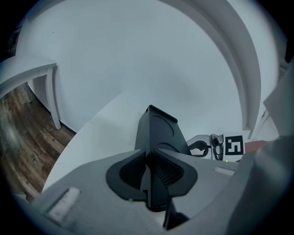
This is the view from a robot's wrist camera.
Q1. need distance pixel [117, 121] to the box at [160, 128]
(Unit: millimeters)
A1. Close to 133 millimeters.

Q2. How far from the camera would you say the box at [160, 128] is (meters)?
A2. The camera is 0.18 meters from the box at [160, 128].

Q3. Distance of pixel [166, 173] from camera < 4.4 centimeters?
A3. no

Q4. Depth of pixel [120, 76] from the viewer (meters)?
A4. Roughly 0.31 meters from the viewpoint.

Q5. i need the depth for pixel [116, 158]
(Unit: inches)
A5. 3 inches or so.

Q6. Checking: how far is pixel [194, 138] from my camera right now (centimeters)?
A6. I'd say 21 centimeters.

